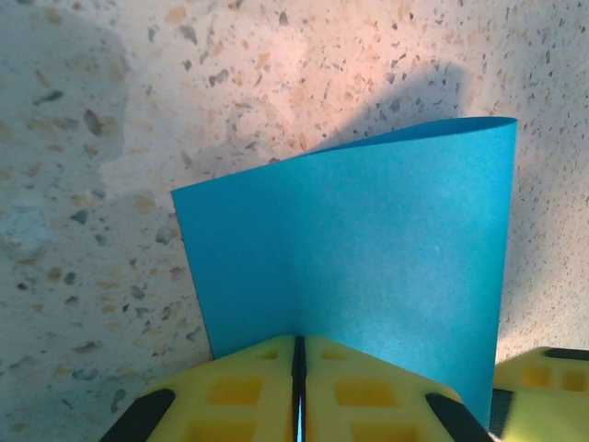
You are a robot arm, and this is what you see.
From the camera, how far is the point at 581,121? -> Approx. 0.165 m
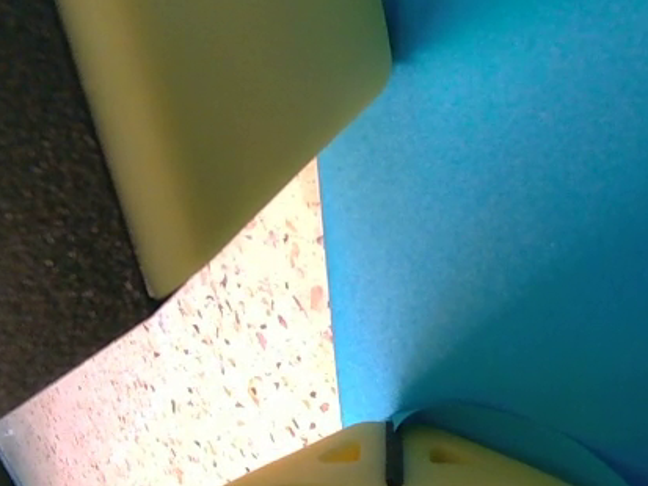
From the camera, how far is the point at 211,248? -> Approx. 0.051 m
